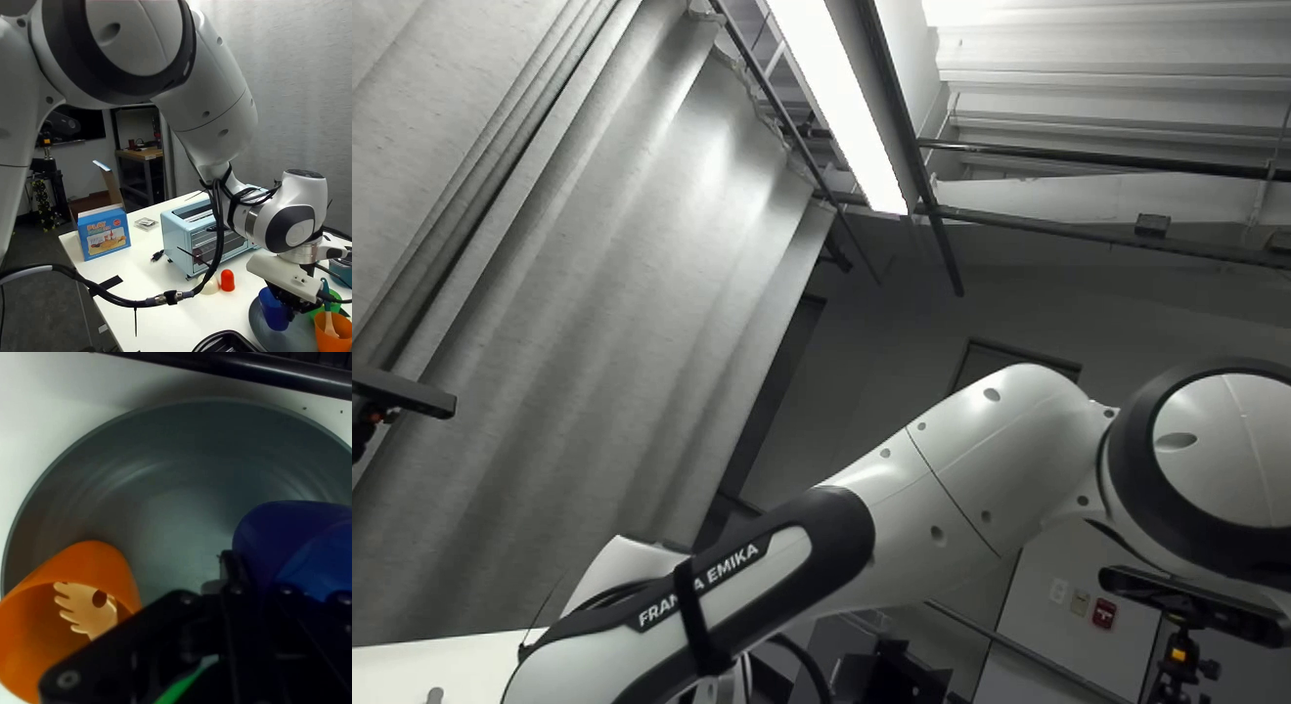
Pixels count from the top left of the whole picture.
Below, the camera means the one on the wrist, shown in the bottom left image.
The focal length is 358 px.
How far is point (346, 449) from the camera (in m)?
0.198
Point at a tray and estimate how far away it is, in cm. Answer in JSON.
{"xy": [171, 479], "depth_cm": 23.7}
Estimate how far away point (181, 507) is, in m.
0.245
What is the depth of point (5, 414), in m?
0.223
